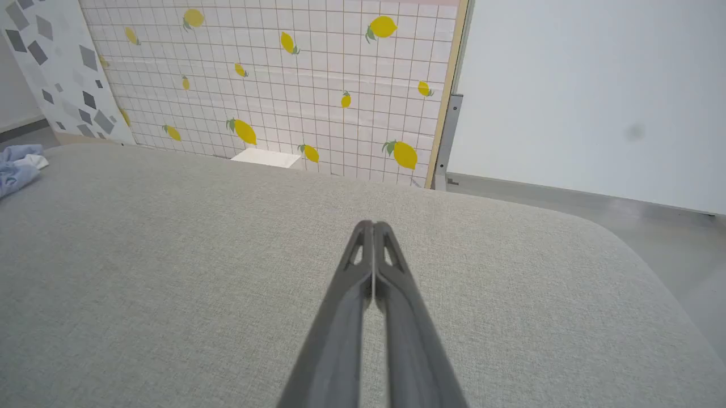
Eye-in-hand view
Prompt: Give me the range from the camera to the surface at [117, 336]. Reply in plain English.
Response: Along the camera's viewing axis, the surface at [117, 336] is 8.7 inches out.

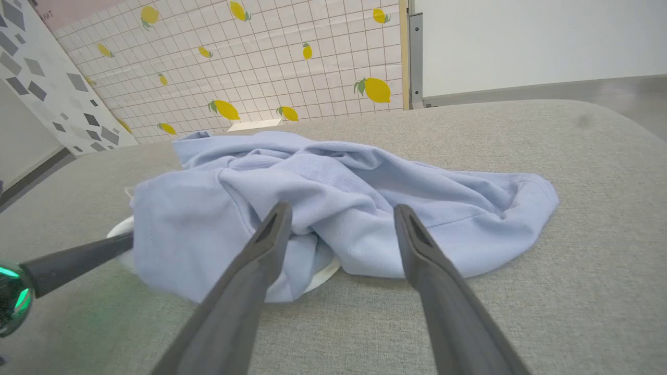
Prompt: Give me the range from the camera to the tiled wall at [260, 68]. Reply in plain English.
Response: Along the camera's viewing axis, the tiled wall at [260, 68] is 34.6 inches out.

